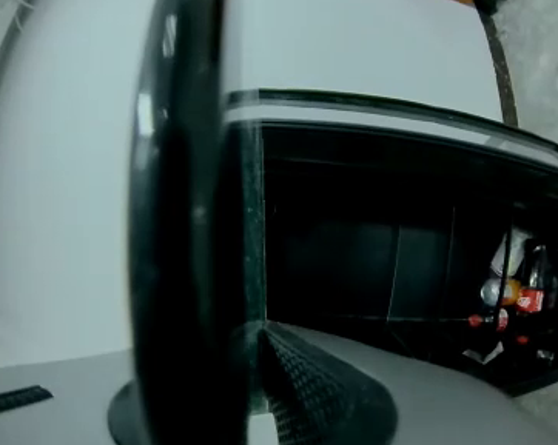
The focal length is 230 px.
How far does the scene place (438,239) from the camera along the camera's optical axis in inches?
22.09

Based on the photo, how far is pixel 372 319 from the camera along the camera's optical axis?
1.927 ft

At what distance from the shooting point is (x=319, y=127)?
0.23 m

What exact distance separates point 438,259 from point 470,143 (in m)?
0.45

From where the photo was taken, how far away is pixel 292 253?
1.945 feet

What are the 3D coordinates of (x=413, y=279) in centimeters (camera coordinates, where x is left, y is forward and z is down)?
(-35.7, 57.3, 15.4)

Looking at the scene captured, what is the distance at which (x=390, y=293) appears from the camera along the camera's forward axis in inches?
22.85

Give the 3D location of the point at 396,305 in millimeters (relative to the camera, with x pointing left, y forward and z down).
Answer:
(-314, 580, 224)

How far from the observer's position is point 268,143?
253 millimetres

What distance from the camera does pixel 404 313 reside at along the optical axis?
579 mm

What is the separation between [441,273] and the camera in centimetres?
56.4

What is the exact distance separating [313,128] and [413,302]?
569 millimetres

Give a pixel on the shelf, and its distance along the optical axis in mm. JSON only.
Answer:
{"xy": [370, 230], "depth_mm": 576}
